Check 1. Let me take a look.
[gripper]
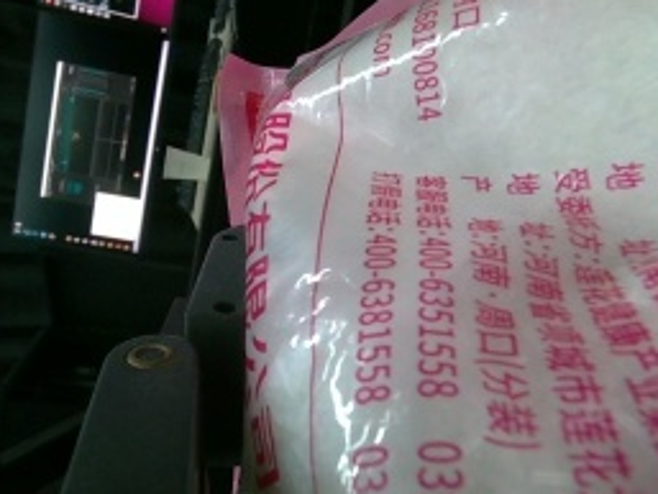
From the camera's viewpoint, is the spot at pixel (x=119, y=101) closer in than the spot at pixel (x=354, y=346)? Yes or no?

no

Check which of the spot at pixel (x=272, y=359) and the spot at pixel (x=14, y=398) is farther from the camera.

the spot at pixel (x=14, y=398)

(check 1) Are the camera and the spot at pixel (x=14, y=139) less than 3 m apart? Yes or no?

yes

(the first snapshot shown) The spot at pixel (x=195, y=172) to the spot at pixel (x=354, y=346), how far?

1.34 m

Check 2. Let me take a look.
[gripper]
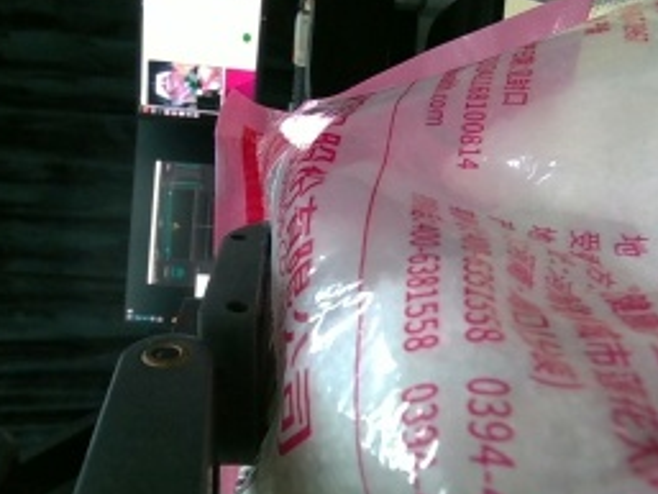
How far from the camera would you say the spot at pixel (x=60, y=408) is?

2.20 m

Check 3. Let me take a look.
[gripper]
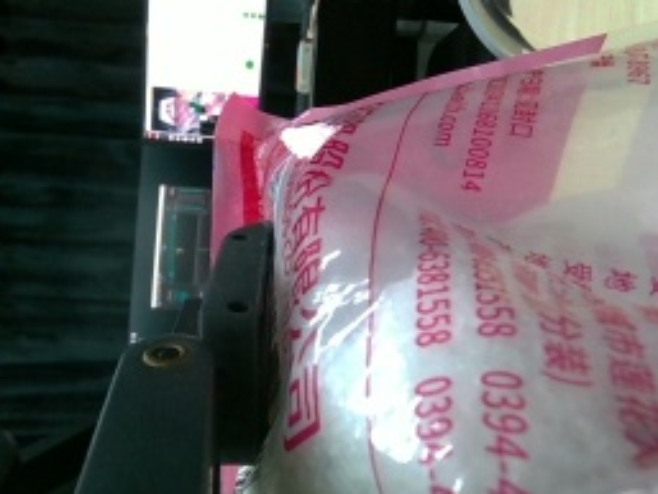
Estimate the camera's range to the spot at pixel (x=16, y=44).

2.16 m

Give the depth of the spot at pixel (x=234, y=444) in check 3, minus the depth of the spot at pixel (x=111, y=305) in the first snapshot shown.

-1.93 m

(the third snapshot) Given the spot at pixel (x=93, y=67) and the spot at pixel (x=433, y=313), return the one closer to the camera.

the spot at pixel (x=433, y=313)

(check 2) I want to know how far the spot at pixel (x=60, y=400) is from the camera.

2.20 m

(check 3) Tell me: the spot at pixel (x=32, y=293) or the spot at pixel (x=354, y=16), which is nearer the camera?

the spot at pixel (x=354, y=16)

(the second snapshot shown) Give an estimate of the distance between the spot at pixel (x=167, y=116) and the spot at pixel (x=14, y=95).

0.78 m

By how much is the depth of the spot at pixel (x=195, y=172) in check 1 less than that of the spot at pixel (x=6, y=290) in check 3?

0.79 m

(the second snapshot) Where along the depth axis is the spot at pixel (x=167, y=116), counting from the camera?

1.82 m

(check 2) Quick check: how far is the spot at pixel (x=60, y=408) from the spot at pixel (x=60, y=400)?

0.03 m

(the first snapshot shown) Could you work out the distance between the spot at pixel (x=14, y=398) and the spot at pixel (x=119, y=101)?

0.95 m

